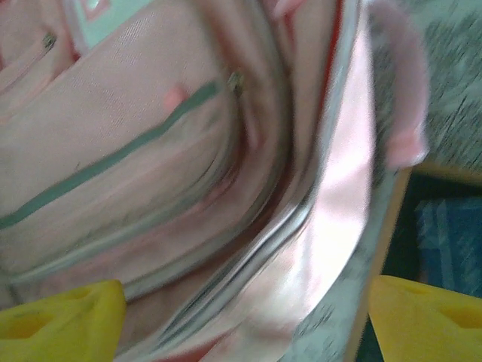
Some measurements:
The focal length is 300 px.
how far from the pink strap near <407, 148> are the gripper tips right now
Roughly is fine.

0.12 m

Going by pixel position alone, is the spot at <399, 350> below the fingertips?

yes

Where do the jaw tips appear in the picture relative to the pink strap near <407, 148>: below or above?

below

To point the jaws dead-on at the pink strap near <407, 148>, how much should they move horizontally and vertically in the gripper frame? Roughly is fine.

right: 0.09 m / up: 0.02 m

